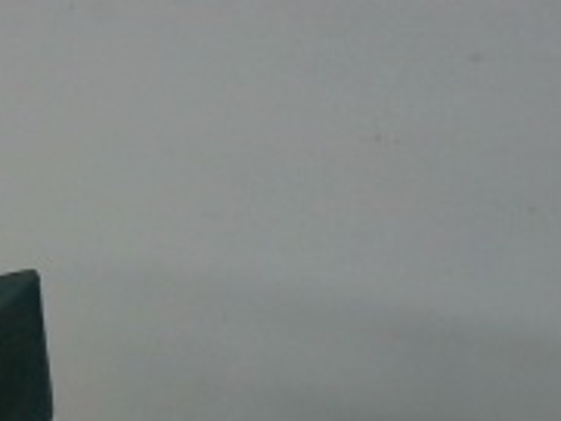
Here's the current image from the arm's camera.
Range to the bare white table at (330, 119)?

223 mm

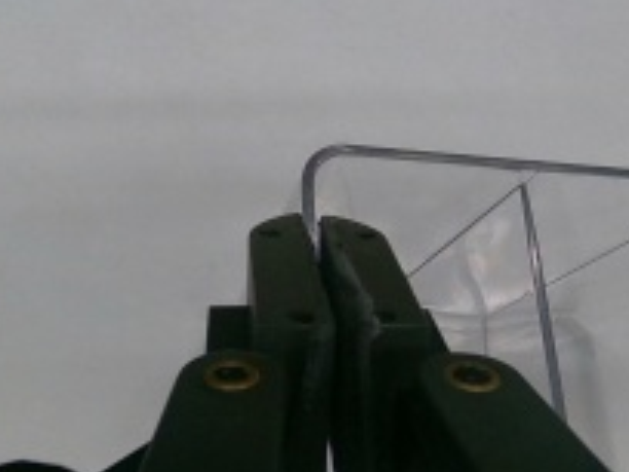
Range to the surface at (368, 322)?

86 mm

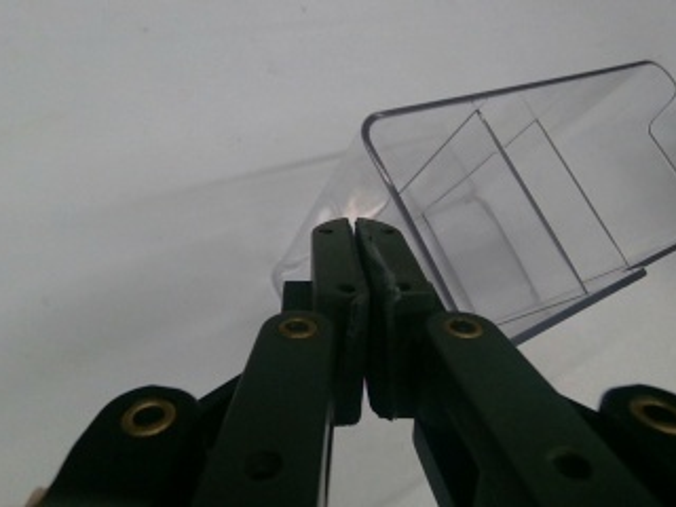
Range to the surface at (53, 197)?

176 mm

